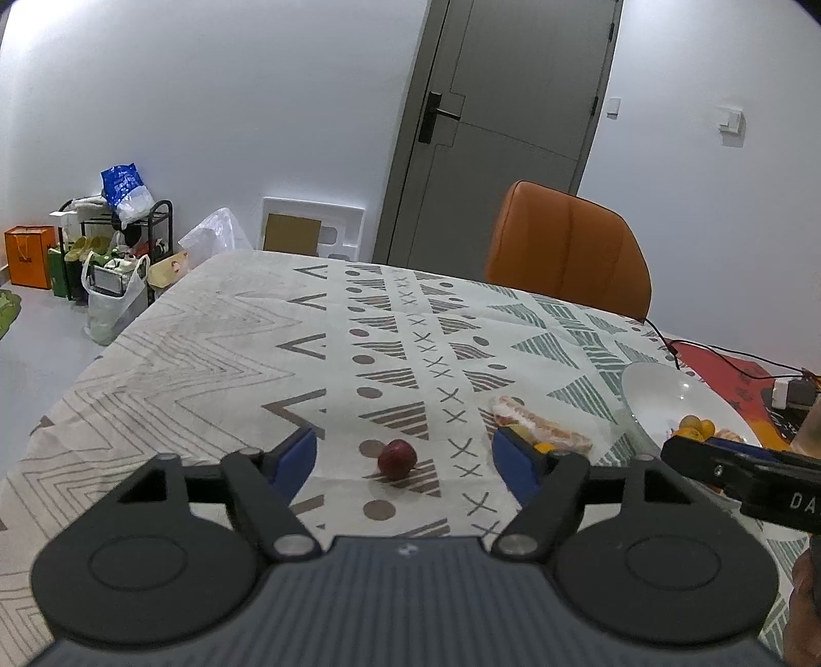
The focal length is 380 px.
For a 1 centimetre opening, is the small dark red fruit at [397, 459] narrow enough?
No.
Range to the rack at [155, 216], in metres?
Approximately 1.423 metres.
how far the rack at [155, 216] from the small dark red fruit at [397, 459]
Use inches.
The distance is about 70.9 inches.
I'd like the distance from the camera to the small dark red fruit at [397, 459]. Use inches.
The small dark red fruit at [397, 459] sits about 8.6 inches away.
